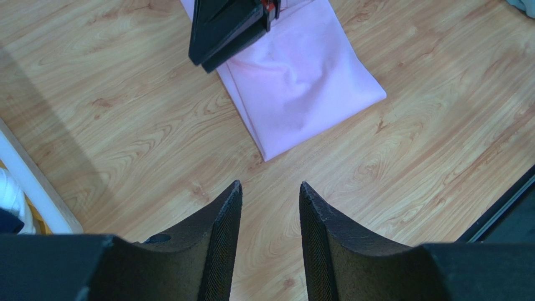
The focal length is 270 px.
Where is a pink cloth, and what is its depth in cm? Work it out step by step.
Position in the image: (299, 82)
Endpoints: (234, 103), (348, 41)
Apparent size = sqrt((348 - 234)^2 + (103 - 41)^2) = 130 px
Physical size: about 19.4 cm
Distance from the camera = focal length * physical size / apparent size = 270 * 19.4 / 130 = 40.3 cm
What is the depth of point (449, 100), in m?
0.435
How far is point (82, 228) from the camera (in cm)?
34.2
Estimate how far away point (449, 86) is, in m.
0.439
